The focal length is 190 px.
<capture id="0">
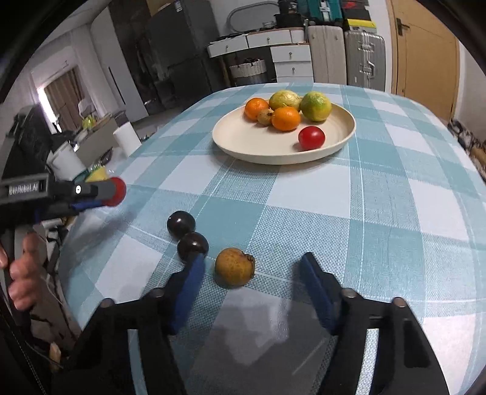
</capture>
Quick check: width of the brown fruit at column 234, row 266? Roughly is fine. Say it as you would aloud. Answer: three centimetres
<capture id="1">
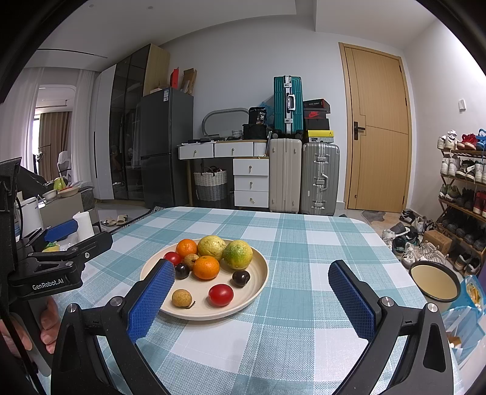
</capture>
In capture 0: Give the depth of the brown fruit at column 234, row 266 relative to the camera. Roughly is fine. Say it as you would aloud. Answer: twelve centimetres
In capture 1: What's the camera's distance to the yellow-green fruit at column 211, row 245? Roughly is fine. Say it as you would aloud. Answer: thirty-one centimetres
